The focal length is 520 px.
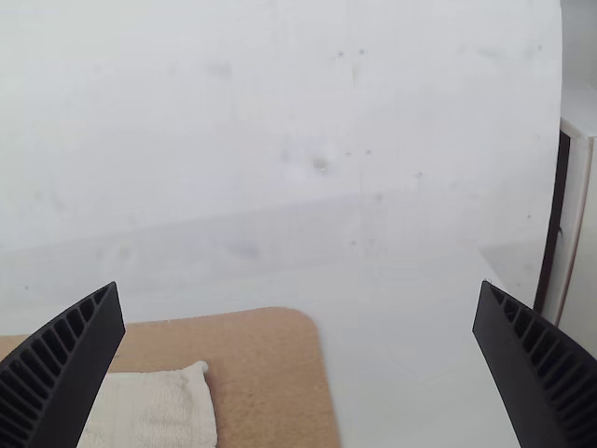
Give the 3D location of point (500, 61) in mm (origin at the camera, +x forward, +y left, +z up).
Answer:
(679, -292, 261)

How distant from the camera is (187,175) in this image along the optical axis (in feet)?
2.381

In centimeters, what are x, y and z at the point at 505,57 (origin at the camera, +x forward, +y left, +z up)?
(67.6, -30.0, 26.8)

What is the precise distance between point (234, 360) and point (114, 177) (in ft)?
1.412

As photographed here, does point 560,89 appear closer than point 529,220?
Yes

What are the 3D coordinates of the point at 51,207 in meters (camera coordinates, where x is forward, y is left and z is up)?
(0.726, 0.403, 0.044)

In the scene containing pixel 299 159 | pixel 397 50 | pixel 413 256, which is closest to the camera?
pixel 413 256

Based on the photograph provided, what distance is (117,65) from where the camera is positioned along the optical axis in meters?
0.632

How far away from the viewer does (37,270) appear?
30.65 inches

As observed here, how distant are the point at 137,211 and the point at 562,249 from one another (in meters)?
0.770

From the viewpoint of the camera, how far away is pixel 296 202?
2.502 feet

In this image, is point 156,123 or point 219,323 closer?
point 219,323

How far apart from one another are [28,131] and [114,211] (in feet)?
0.639

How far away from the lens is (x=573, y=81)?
1.029 m

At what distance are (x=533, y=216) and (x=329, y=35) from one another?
47.0 centimetres

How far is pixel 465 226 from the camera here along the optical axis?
814 mm

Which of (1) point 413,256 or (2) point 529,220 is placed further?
(2) point 529,220

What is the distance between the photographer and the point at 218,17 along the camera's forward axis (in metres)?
0.617

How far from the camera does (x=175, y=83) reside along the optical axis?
2.151 feet

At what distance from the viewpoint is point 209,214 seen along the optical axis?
2.491 ft

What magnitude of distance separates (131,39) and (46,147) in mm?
213

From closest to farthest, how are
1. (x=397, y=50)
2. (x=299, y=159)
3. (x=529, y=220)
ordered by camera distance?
1. (x=397, y=50)
2. (x=299, y=159)
3. (x=529, y=220)

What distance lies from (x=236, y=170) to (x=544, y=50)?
1.691ft
